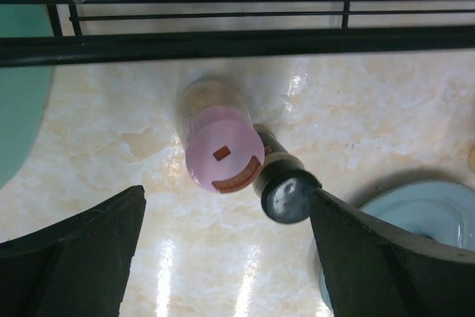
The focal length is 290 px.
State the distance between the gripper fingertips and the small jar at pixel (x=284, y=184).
49 mm
